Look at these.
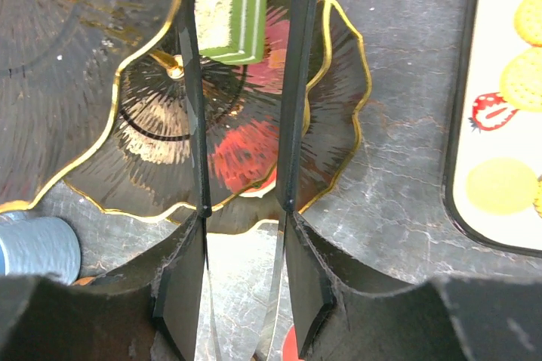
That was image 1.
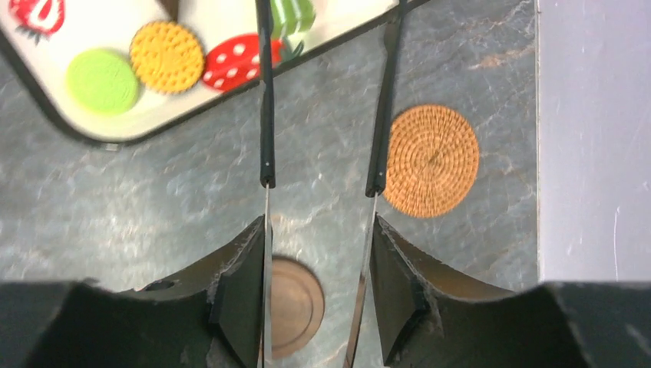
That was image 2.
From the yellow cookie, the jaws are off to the right as seen in the photo.
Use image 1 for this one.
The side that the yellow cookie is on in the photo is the right.
